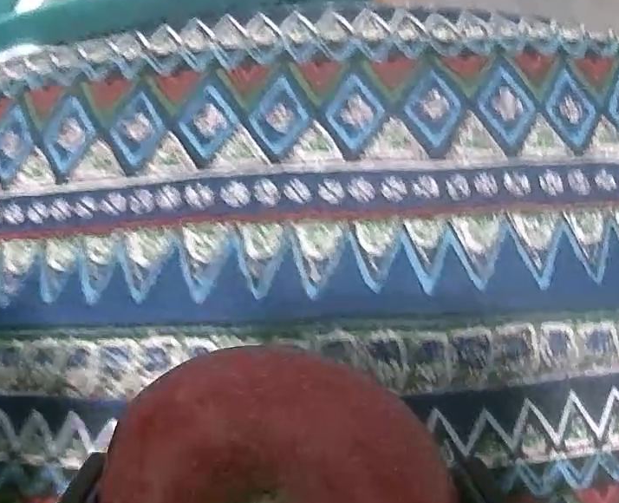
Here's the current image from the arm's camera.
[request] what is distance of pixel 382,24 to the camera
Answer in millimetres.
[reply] 262 millimetres
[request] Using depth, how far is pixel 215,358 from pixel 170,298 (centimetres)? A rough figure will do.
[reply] 13 centimetres
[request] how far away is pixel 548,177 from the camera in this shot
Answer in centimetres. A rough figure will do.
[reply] 23 centimetres
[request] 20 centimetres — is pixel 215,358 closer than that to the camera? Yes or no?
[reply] yes
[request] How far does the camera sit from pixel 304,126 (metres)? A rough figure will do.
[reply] 0.25 metres
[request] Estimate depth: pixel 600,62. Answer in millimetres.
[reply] 241 millimetres
